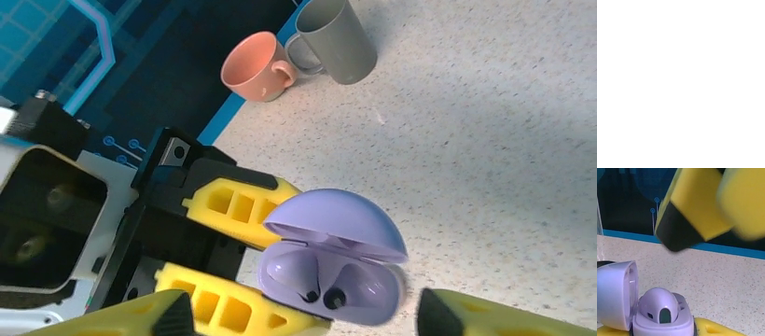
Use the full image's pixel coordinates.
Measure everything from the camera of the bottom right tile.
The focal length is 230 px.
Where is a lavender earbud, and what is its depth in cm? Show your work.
Pixel: (661, 310)
Edges: (642, 296), (677, 314)
Apparent size = sqrt((677 - 642)**2 + (314 - 296)**2) = 39 px
Actual size ~ 1.3 cm
Distance = focal length * actual size / apparent size = 230 * 1.3 / 39 = 7.7 cm
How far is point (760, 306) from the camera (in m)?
0.477
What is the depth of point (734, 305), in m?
0.484
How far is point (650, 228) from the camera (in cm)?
84.2
